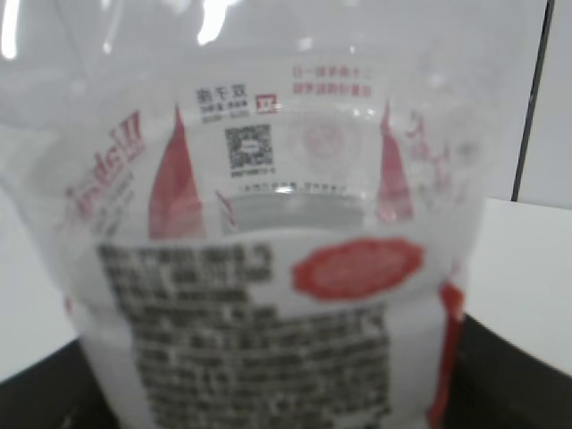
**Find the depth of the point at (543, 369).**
7.0 cm

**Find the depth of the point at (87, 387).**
6.6 cm

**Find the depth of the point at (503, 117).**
28.2 cm

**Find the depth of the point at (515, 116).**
27.8 cm

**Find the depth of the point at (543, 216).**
28.5 cm

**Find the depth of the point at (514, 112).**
27.7 cm

